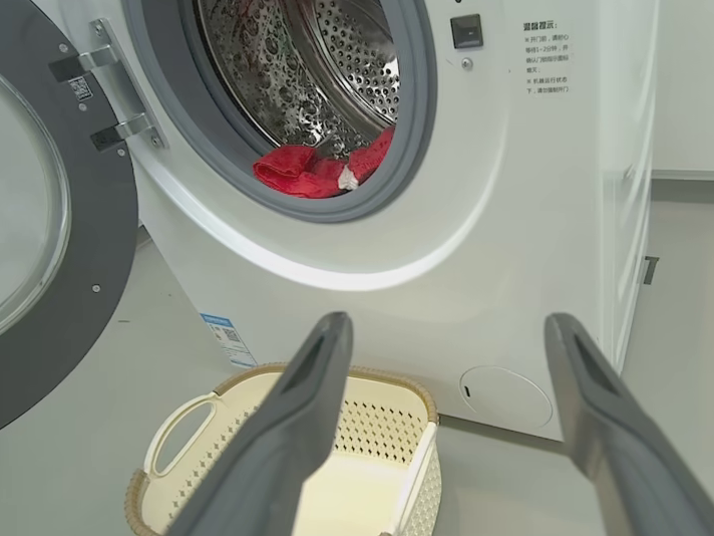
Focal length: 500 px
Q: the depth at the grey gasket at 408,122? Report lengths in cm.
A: about 42.0 cm
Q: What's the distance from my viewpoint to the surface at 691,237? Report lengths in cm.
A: about 80.3 cm
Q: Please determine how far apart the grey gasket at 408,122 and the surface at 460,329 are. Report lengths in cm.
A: about 21.0 cm
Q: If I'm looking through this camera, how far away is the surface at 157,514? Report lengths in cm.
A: about 48.5 cm
